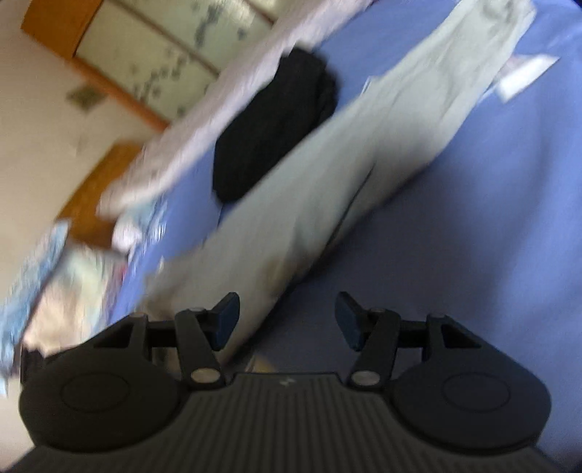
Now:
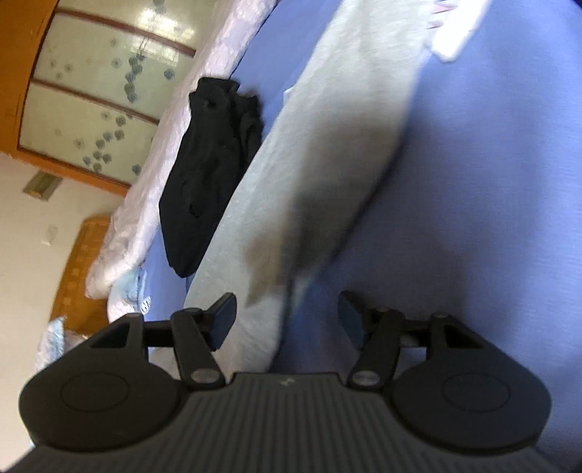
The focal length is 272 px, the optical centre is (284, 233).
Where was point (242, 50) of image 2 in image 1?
[328, 34]
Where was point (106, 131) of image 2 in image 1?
[163, 66]
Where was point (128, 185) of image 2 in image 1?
[167, 122]
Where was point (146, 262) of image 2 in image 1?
[170, 195]
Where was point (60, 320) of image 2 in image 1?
[68, 222]
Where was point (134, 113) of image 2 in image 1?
[197, 58]
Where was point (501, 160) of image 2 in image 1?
[520, 169]
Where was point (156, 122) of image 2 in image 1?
[216, 73]
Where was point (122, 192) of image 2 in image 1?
[160, 127]
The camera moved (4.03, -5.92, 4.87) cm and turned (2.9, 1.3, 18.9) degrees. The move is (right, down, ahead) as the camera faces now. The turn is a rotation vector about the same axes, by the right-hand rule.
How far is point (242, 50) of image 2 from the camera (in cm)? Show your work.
In image 1: (328, 34)
Lens distortion: too large to triangulate
Depth by eye ≈ 62.8 cm
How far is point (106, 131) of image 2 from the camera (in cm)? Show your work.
In image 1: (163, 66)
Lens distortion: too large to triangulate
Depth by eye ≈ 178.1 cm
